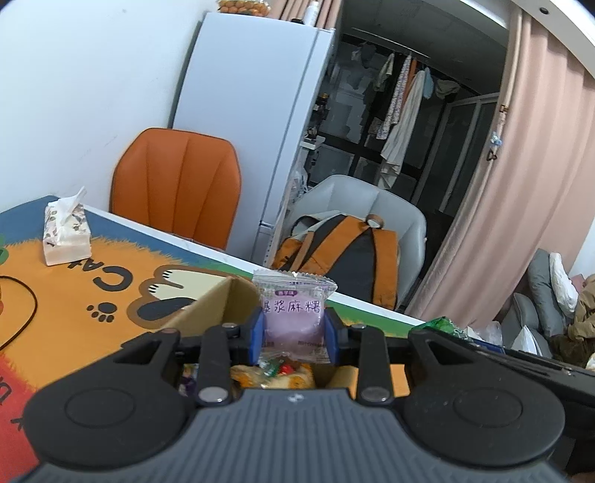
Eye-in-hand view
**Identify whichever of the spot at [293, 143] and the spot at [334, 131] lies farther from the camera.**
The spot at [334, 131] is farther.

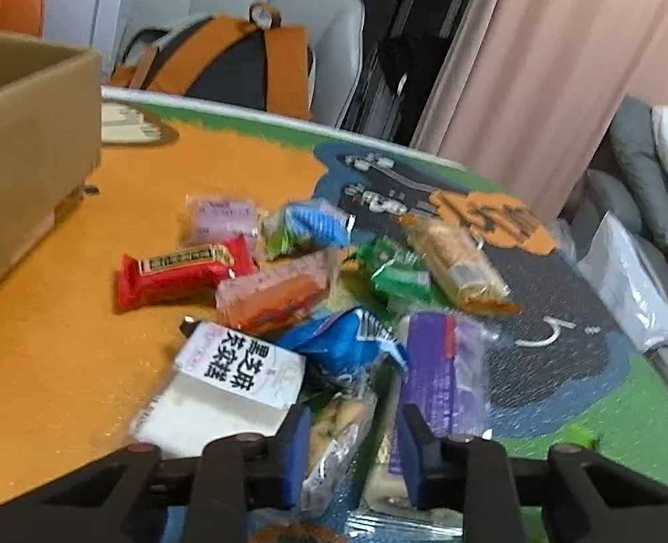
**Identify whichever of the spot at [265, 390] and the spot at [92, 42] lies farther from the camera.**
The spot at [92, 42] is farther.

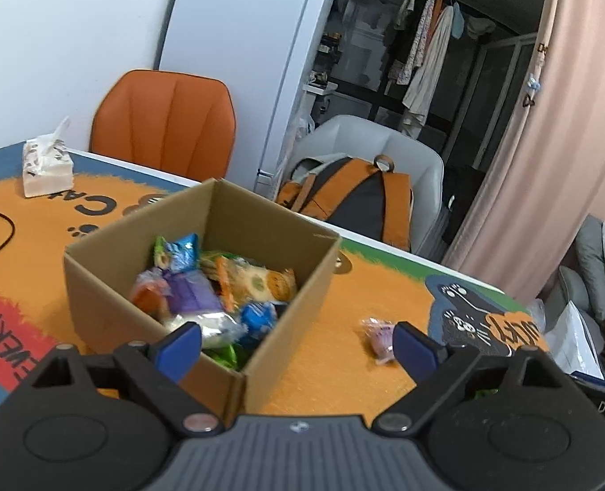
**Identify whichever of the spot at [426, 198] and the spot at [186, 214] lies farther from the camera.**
The spot at [426, 198] is farther.

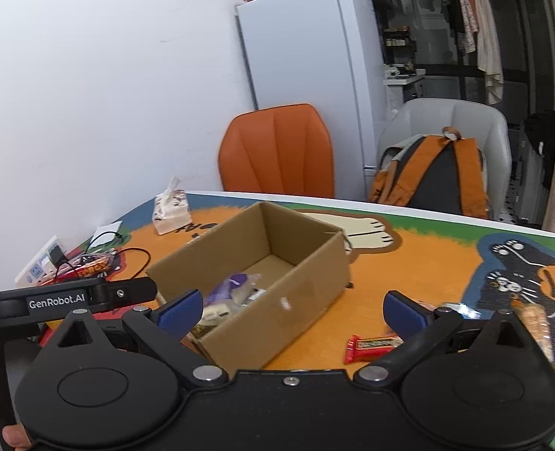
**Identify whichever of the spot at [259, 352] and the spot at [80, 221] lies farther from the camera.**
The spot at [80, 221] is farther.

